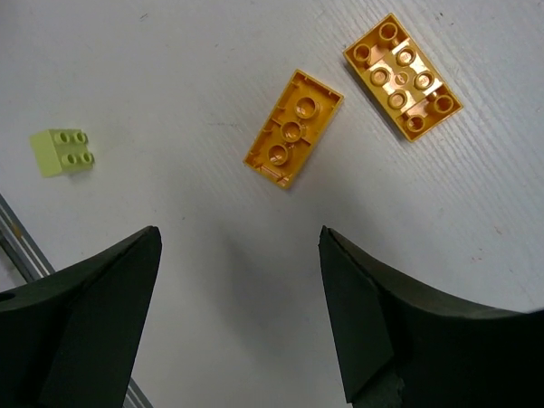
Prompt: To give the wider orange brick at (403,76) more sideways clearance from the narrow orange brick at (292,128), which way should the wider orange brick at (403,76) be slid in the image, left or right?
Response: Right.

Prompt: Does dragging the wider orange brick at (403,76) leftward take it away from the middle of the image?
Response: No.

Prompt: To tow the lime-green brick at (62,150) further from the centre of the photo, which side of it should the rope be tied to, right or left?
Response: Left.

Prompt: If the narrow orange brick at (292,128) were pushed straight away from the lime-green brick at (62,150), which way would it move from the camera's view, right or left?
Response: Right.

